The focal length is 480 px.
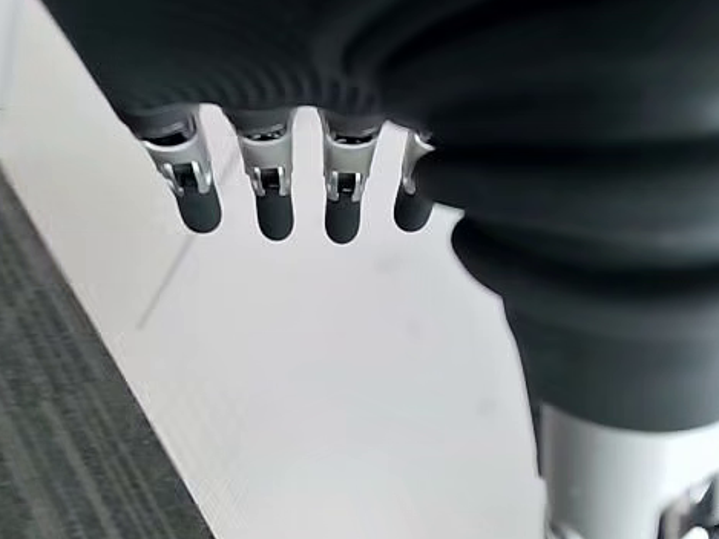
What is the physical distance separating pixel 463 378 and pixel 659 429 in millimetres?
321

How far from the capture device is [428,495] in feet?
1.411

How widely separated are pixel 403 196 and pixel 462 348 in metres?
0.225

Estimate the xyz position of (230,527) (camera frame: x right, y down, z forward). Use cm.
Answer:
(-18.0, 36.2, 65.6)

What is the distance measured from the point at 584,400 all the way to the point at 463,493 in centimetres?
38.6

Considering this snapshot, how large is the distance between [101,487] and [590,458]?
0.612 meters

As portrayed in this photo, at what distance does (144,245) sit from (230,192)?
205mm

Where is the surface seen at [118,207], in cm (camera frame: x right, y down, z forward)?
(-31.8, -8.2, 63.4)

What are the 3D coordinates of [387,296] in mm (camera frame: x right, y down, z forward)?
(23, 23, 400)

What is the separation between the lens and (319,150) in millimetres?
404

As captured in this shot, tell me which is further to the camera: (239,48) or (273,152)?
(273,152)

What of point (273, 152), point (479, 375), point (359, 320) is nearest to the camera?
point (273, 152)

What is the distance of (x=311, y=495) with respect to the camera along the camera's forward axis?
0.538 metres

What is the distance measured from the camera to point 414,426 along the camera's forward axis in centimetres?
41.8

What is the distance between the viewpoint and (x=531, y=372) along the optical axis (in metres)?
0.071

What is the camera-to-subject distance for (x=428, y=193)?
72 mm

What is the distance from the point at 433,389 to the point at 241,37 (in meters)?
0.363

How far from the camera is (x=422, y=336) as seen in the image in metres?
0.388

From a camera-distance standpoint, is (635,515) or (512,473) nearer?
(635,515)

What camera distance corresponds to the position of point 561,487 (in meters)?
0.078

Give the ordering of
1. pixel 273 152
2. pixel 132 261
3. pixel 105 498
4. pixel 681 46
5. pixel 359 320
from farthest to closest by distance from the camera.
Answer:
1. pixel 132 261
2. pixel 105 498
3. pixel 359 320
4. pixel 273 152
5. pixel 681 46

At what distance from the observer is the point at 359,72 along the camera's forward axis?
0.066m
